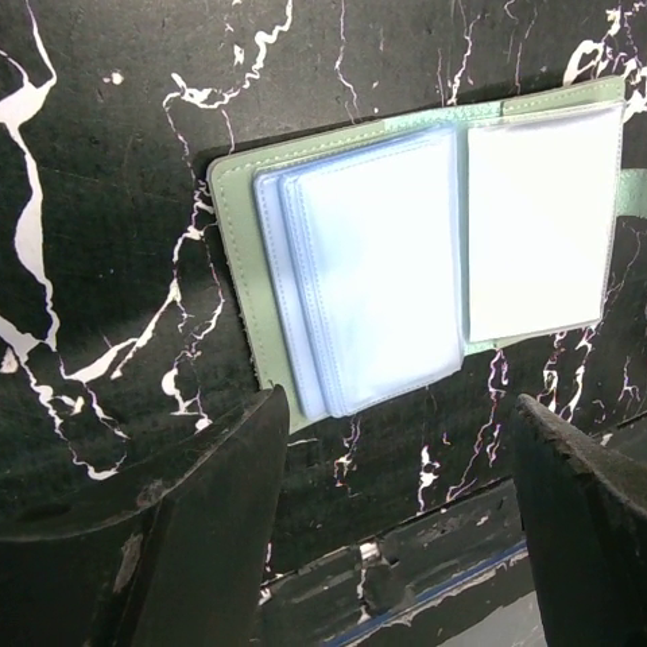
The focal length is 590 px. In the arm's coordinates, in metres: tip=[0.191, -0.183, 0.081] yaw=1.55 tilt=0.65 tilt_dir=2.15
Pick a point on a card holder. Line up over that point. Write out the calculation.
Card holder: at (364, 214)
Going straight down, the gripper lands at: (302, 306)
Gap right in the picture ≈ 0.022 m
Gap up in the picture ≈ 0.028 m
Picture right, in the arm's axes = (cos(yaw), sin(yaw)) = (cos(1.55), sin(1.55)) = (0.021, 1.000)
Picture up, in the arm's axes = (-sin(yaw), cos(yaw)) = (-1.000, 0.021)
Move = gap right × picture right + gap up × picture up = 0.022 × (0.021, 1.000) + 0.028 × (-1.000, 0.021) = (-0.028, 0.023) m
Target = tip + move = (0.191, -0.183) + (-0.028, 0.023) = (0.163, -0.160) m
Length of the move = √((-0.028)² + 0.023²) = 0.036 m
Already lined up (within 0.02 m)? 0.036 ≥ 0.02, so no
